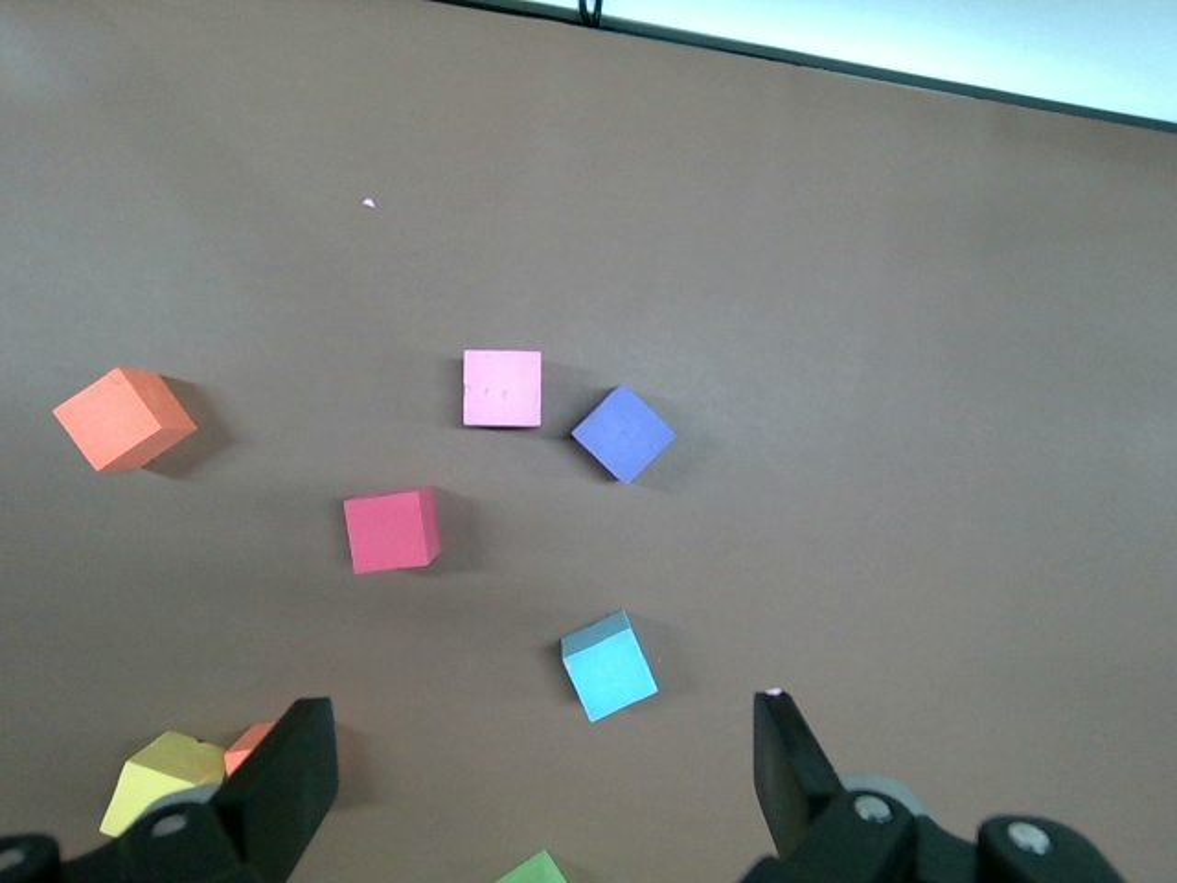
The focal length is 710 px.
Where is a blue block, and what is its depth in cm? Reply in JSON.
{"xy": [622, 433], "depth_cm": 57.0}
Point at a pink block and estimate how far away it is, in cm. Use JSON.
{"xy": [394, 534], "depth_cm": 56.0}
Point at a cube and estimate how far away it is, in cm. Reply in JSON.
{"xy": [124, 418], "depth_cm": 55.5}
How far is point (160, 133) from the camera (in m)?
0.61
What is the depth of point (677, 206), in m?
0.63
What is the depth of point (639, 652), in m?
0.57
